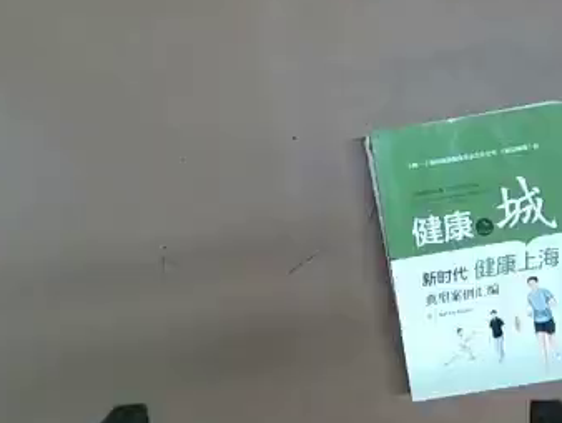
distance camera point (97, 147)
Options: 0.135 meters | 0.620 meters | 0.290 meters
0.620 meters

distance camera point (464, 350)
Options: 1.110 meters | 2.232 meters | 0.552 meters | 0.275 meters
0.552 meters

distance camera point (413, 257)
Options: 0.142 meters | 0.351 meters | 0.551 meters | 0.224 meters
0.551 meters

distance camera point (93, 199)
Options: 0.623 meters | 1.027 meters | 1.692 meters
0.623 meters

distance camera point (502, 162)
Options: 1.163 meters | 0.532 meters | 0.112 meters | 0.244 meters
0.532 meters

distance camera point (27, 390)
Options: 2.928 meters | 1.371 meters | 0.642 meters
0.642 meters

